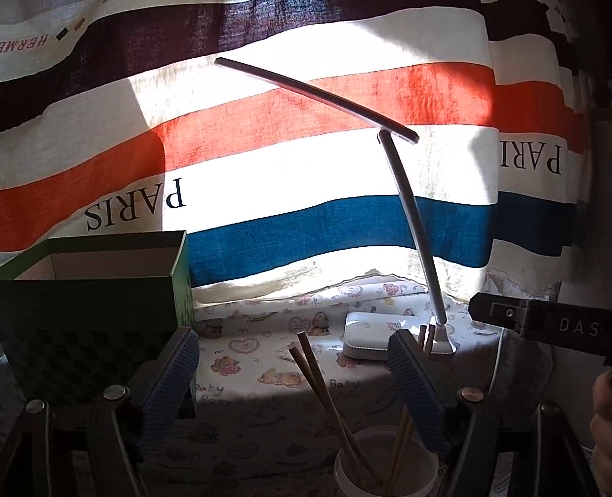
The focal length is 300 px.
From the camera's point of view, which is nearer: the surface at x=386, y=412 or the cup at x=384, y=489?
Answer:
the cup at x=384, y=489
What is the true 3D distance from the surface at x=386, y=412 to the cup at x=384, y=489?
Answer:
100 millimetres
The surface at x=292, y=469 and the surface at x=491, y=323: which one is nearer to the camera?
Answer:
the surface at x=491, y=323
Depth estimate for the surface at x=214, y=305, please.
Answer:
338 millimetres
